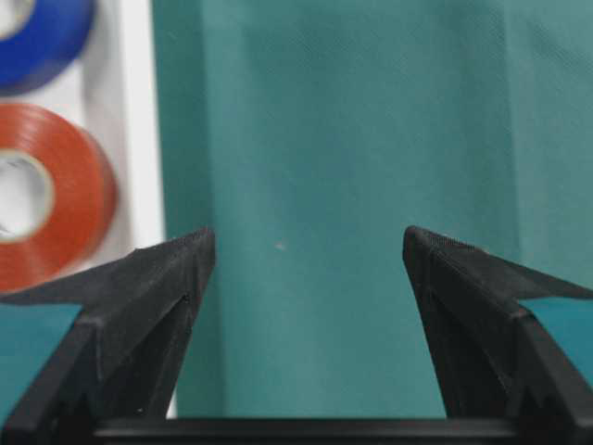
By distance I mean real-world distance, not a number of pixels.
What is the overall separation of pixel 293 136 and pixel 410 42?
6.2 cm

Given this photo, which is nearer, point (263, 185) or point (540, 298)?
point (540, 298)

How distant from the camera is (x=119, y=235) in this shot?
0.244 m

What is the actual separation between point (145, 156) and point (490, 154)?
136 mm

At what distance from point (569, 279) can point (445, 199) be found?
0.058 m

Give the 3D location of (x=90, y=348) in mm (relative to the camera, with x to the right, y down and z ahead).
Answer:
(-30, 20, 90)

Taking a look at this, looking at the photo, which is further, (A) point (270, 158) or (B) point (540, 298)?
(A) point (270, 158)

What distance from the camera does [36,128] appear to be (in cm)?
22.8

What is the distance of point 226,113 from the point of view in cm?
24.6

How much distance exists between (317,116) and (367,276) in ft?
0.226

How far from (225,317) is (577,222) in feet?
0.482

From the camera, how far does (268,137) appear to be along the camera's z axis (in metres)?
0.245

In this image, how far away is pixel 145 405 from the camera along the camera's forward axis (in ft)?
0.420

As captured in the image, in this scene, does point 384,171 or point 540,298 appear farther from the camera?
point 384,171

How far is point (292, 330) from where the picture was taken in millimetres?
239

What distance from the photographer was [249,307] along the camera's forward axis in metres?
0.241

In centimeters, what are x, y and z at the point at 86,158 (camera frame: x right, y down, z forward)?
(-7.7, -2.3, 22.8)

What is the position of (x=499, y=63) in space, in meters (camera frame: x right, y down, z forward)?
(0.087, -0.063, 0.241)

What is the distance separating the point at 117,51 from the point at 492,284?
0.194m

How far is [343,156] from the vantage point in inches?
9.54

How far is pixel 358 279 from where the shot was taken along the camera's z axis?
0.239 meters
